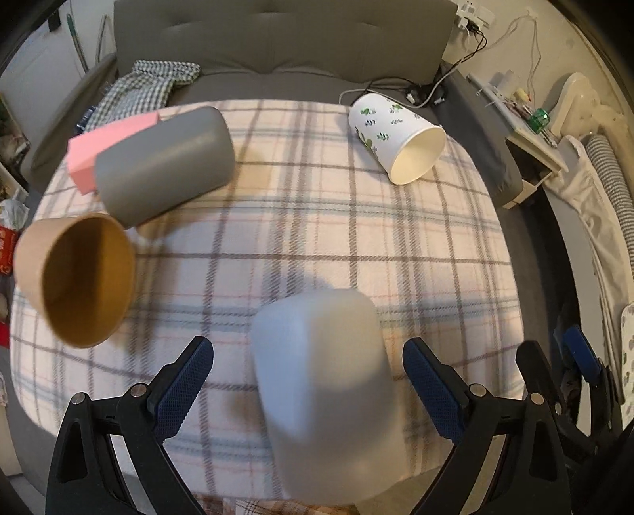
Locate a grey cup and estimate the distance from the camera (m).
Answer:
[166,162], 0.131 m

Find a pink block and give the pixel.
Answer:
(106, 146)

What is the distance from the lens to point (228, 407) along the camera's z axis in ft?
0.45

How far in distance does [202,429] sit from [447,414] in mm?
147

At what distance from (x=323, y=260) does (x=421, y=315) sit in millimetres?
88

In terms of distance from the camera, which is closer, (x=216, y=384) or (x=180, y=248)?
(x=216, y=384)

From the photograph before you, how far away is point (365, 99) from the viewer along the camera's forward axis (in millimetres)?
189

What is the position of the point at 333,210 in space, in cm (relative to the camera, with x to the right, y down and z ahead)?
(2.1, -5.0, 19.6)

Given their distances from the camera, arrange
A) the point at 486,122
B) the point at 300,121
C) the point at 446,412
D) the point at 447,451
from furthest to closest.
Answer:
the point at 486,122, the point at 300,121, the point at 447,451, the point at 446,412

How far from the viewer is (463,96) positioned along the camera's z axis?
483mm

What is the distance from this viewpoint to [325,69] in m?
0.59

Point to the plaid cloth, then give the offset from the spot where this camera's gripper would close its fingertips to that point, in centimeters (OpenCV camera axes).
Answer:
[309, 221], offset (0.1, -7.4, 5.9)

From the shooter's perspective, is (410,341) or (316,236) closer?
(410,341)

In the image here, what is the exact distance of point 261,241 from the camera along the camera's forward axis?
178 millimetres

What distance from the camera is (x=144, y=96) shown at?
423 mm

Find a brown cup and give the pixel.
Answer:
[79, 277]

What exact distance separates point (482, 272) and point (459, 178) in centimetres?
12.0

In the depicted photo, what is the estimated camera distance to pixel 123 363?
0.433ft

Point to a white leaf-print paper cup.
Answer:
(396,134)

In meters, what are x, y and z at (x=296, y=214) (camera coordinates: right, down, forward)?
(-0.009, -0.045, 0.190)

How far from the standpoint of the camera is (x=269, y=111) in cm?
23.2

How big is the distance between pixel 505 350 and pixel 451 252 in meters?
0.12
